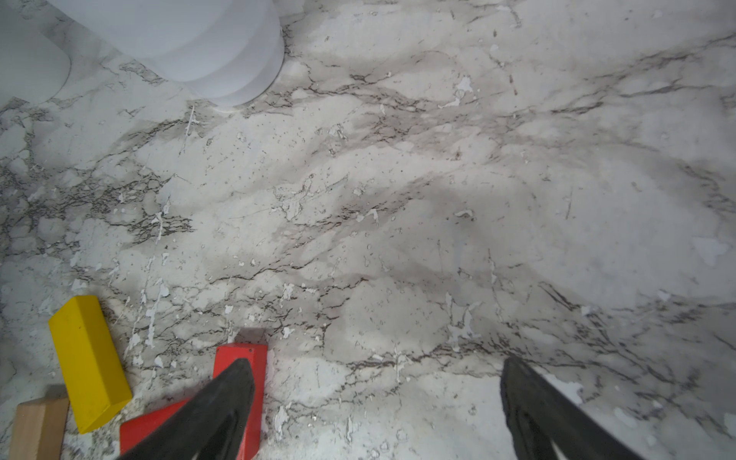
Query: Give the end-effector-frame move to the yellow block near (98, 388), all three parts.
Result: 0.192 m left, 0.087 m down and 0.051 m forward, relative to the hand.
